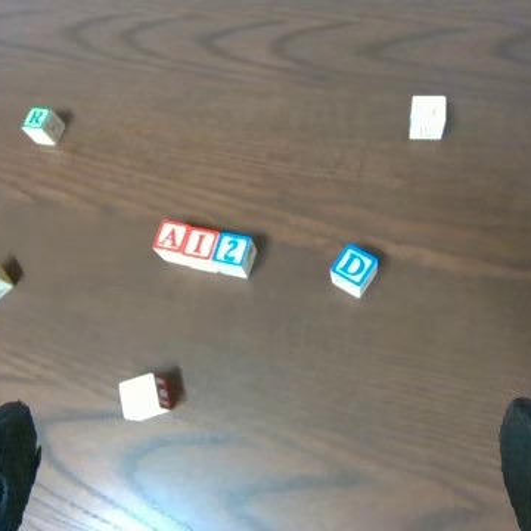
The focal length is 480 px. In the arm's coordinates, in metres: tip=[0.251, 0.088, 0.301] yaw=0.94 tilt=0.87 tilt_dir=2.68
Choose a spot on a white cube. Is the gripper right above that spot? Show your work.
White cube: at (428, 108)
Spot straight below the gripper: (342, 467)
Offset right in the image ≈ 0.101 m
Offset up in the image ≈ 0.309 m
Image right, in the arm's axes = (cos(yaw), sin(yaw)) = (cos(0.94), sin(0.94)) = (0.590, 0.808)
Image up, in the arm's axes = (-sin(yaw), cos(yaw)) = (-0.808, 0.590)
Move = offset right · image right + offset up · image up = 0.101 · (0.590, 0.808) + 0.309 · (-0.808, 0.590) = (-0.190, 0.264) m
Goal = tip + move = (0.251, 0.088) + (-0.190, 0.264) = (0.061, 0.352) m
Length of the move = √((-0.190)² + 0.264²) = 0.325 m
Lined up (within 0.02 m)? 0.325 ≥ 0.02, so no
